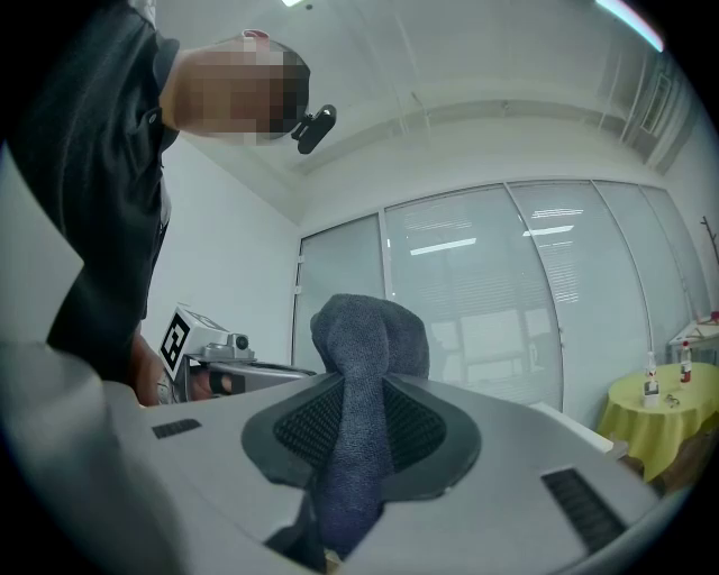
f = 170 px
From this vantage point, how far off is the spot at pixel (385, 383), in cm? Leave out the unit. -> 9.5
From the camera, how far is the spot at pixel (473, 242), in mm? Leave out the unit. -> 1011
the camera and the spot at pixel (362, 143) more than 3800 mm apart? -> Nope
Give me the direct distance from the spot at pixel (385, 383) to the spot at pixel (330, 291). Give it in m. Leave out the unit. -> 1.335
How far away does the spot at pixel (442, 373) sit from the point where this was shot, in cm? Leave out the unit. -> 89.8
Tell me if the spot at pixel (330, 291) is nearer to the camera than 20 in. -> Nope
